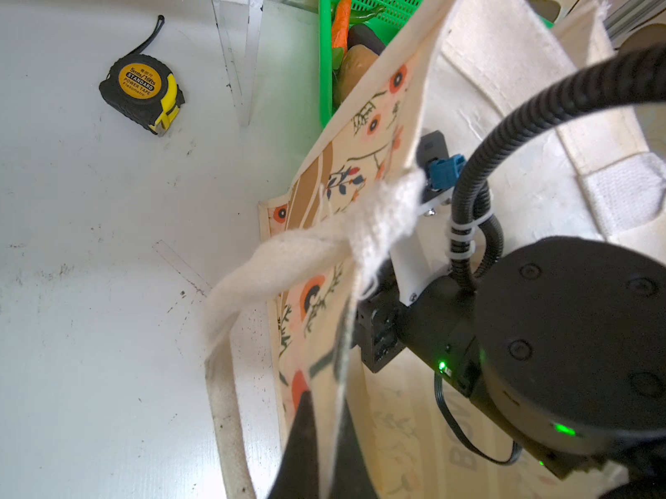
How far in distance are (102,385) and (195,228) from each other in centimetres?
16.5

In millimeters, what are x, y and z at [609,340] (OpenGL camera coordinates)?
(78, -24, -81)

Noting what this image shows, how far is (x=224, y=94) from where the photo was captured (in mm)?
374

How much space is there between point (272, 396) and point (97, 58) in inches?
16.72

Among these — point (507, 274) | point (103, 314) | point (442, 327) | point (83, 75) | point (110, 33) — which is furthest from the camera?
point (110, 33)

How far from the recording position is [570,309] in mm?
88

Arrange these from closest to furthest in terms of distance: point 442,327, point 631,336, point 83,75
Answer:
point 631,336
point 442,327
point 83,75

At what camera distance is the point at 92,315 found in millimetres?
262

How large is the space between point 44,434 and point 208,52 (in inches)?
17.23

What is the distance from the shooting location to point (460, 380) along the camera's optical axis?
152 mm

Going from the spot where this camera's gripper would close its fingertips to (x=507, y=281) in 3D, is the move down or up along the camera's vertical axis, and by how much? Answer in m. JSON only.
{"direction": "up", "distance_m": 0.040}

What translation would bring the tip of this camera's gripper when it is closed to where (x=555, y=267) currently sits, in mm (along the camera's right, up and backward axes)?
(78, 45, -2)

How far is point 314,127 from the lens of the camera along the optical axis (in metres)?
0.415

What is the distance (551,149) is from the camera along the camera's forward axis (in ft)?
0.530

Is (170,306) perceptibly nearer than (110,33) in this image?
Yes

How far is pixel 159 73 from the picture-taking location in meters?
0.308

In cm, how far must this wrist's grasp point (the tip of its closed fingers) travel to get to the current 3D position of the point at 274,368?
23.8

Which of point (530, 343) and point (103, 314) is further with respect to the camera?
point (103, 314)

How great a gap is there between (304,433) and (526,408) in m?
0.065

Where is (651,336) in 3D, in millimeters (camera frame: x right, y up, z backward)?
(86, -22, -78)

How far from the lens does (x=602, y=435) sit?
73mm

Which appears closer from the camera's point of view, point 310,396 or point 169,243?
point 310,396

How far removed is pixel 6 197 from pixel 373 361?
0.370 metres

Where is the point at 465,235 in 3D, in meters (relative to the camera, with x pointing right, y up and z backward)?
(0.065, 0.006, -0.139)

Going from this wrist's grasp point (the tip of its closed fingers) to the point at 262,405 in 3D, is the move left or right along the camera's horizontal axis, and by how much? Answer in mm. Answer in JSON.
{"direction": "left", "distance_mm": 73}

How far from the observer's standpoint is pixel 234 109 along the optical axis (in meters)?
0.373

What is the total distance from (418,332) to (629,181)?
0.140 m
